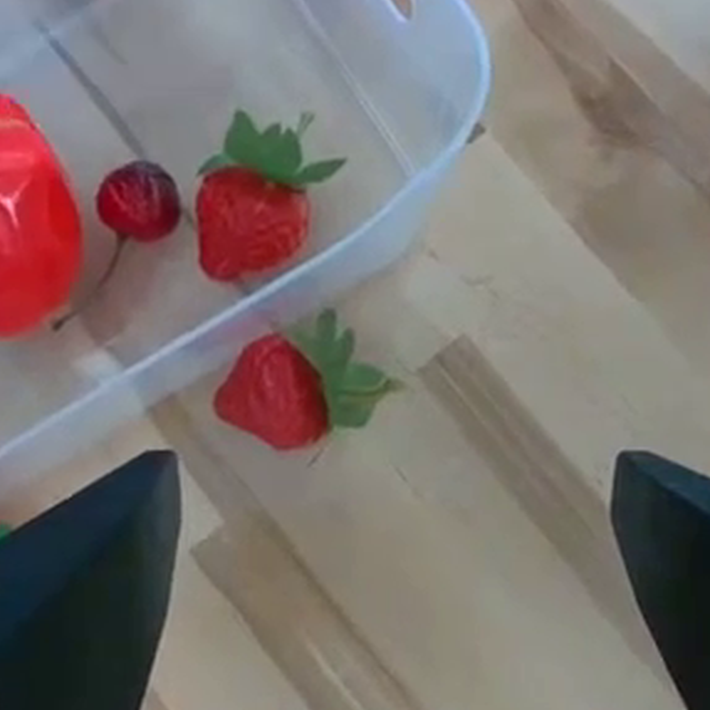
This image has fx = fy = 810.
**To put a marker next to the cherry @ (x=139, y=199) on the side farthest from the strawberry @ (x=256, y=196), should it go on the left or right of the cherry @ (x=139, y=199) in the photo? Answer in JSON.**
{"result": "left"}

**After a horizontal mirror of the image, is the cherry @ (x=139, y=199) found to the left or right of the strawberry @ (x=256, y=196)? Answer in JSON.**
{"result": "right"}

